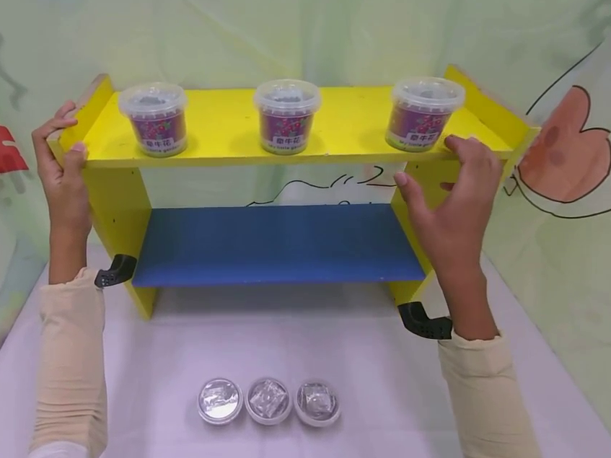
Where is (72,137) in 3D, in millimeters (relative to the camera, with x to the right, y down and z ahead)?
(-259, -114, 348)

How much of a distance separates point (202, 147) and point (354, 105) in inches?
8.87

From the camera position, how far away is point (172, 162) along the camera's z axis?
0.368 m

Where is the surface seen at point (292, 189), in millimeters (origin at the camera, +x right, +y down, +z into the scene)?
(-30, -93, 730)

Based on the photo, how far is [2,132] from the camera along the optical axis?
1.703 ft

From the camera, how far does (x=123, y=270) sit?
1.239 ft

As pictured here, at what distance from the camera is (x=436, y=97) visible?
37.3 centimetres

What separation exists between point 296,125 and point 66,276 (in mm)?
309

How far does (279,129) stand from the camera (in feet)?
1.152

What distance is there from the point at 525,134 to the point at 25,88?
63.8 centimetres

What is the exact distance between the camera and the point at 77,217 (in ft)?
1.149

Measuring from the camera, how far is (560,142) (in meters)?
0.690

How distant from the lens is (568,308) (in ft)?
2.216

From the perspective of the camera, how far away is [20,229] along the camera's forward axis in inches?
23.61

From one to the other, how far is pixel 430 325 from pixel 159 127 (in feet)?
1.199

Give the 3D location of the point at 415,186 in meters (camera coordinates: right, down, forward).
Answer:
(0.112, -0.049, 0.387)
